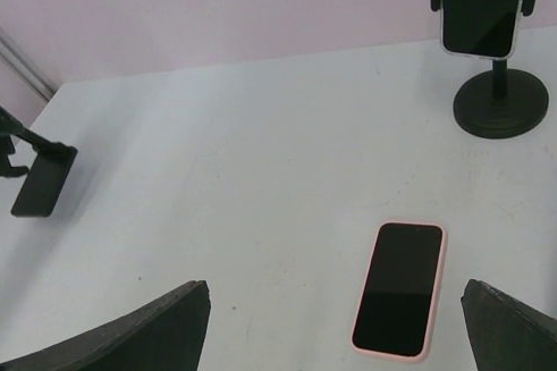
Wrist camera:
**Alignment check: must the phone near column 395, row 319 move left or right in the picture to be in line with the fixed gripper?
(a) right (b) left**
(b)

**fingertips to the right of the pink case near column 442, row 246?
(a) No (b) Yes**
(a)

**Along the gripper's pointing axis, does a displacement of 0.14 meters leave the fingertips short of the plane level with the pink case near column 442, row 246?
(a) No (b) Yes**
(b)

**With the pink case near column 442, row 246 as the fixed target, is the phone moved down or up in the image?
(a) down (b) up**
(b)

